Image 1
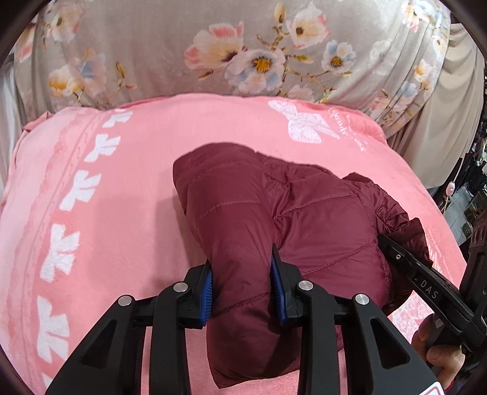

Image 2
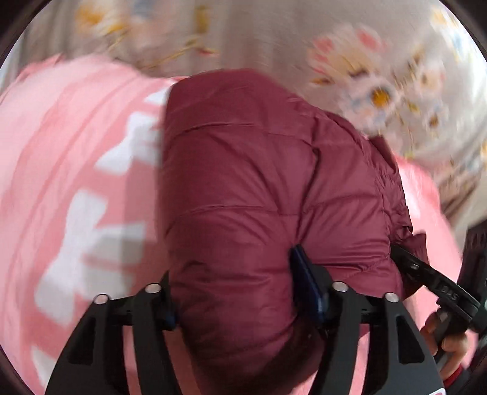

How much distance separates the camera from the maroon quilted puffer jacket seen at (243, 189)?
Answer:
10.1 cm
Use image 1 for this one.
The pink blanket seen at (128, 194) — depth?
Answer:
30.2 cm
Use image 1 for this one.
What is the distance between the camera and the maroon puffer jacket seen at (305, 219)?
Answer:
15.5 cm
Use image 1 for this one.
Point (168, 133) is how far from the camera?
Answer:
44.0 cm
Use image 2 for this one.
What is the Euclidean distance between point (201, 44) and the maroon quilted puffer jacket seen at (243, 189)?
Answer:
35.4 cm
